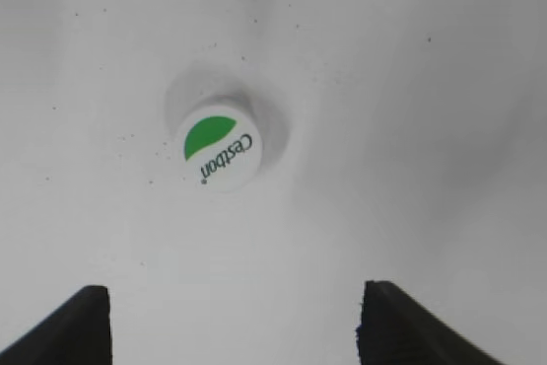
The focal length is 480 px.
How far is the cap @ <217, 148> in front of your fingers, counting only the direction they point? around 0.04 metres
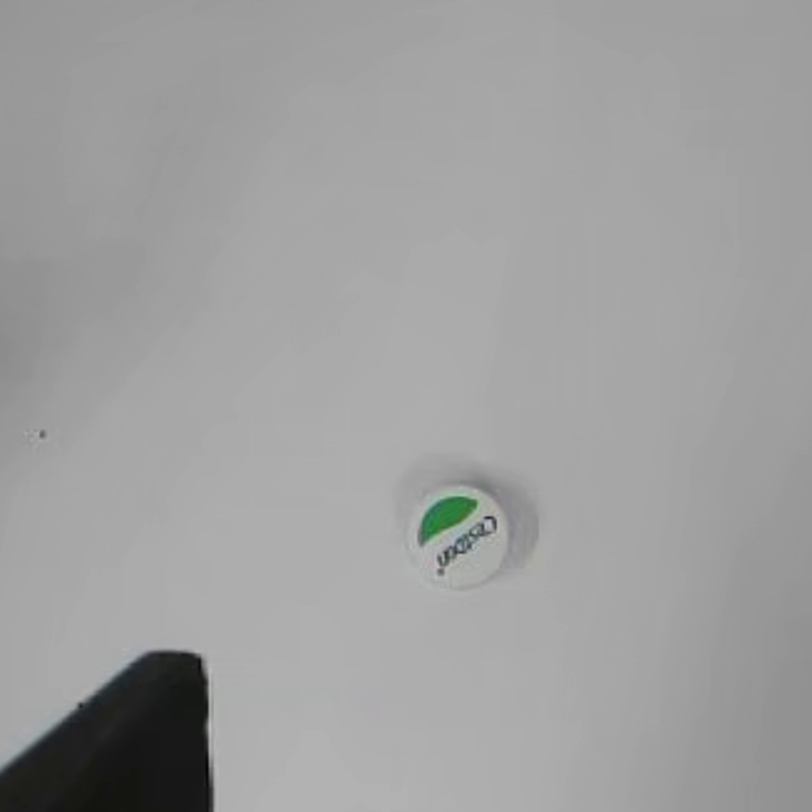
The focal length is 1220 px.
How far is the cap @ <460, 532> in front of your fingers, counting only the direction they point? around 0.21 metres
